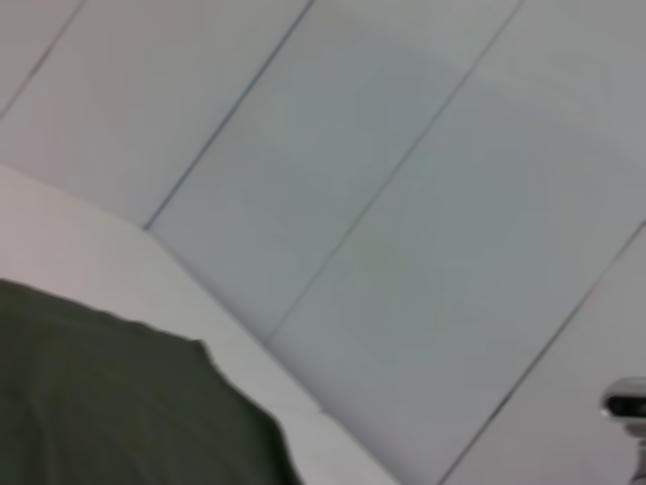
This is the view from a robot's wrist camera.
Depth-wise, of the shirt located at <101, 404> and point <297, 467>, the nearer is the shirt located at <101, 404>.
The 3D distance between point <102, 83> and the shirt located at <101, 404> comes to 67.3 cm.
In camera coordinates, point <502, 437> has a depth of 91.6 cm.
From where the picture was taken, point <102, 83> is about 104.2 cm away.
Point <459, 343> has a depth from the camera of 98.1 cm.
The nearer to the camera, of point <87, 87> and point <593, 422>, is point <593, 422>.
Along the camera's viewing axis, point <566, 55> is 103.4 cm out.
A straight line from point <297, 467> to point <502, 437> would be 35.8 cm long.
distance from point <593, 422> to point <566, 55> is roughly 59.0 cm
